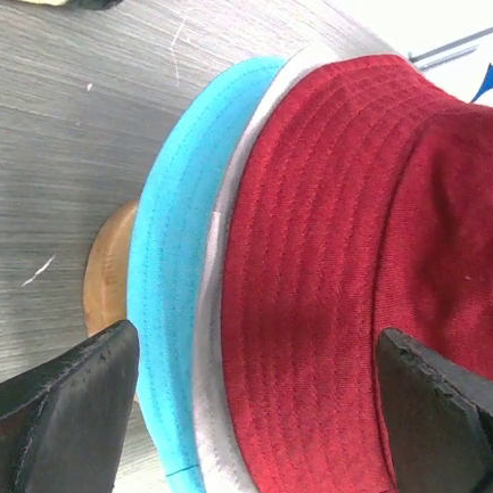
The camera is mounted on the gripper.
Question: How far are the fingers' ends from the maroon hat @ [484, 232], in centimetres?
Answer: 8.0

